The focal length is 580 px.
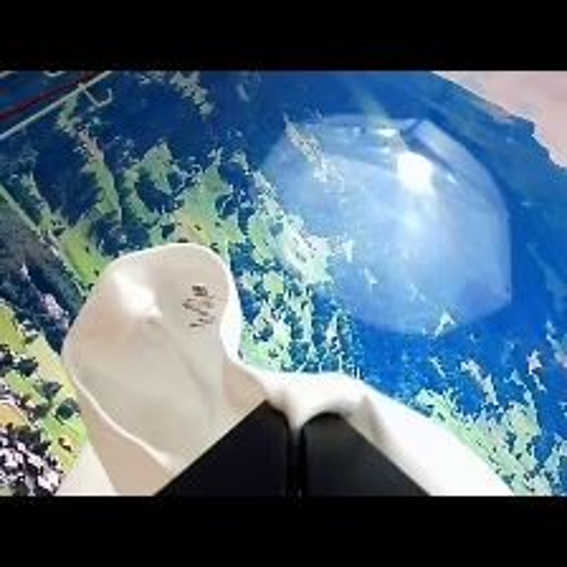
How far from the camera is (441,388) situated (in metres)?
0.444

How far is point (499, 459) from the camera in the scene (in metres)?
0.425

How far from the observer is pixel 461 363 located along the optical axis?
45.4cm

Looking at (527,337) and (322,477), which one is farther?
(527,337)

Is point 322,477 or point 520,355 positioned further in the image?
point 520,355

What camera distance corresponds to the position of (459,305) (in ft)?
1.554

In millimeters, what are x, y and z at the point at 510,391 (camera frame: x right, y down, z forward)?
(199, 59, 446)

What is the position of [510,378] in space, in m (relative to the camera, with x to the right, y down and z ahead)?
(0.201, 0.050, 0.450)

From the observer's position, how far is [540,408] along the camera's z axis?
44.0 cm

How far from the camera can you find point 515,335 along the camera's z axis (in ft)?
1.524

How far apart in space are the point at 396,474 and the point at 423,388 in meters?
0.345

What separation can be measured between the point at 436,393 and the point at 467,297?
90mm

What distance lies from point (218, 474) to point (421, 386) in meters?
0.359

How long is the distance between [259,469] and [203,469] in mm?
11

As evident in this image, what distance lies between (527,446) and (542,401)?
0.038 m

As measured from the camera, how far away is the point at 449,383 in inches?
17.59

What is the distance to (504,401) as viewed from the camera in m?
0.443

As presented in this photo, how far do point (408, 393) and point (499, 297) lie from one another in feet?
0.396

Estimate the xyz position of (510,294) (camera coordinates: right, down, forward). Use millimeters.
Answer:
(214, -16, 479)

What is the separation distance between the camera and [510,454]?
0.427 m
